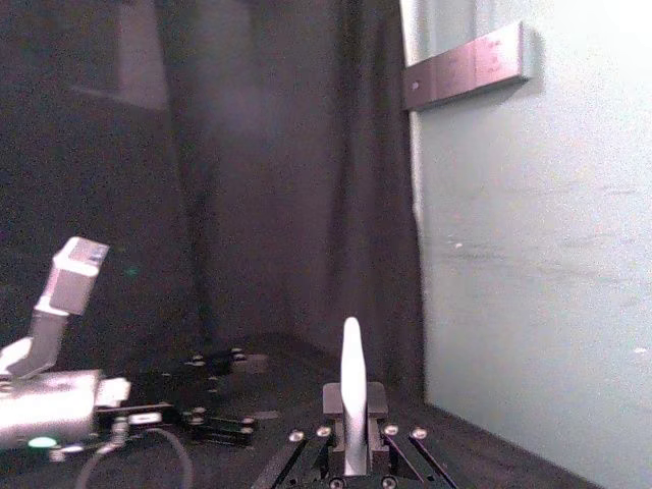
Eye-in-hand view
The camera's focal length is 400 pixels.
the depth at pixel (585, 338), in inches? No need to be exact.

Estimated at 26 inches.

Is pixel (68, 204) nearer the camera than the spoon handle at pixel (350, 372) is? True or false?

False

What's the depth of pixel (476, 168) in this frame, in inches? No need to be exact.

30 inches, roughly.

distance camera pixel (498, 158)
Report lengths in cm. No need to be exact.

It's roughly 73 centimeters from the lens.

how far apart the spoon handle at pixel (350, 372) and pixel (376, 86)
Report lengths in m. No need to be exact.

About 0.77 meters, straight-line.

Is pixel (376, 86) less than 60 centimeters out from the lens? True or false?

False

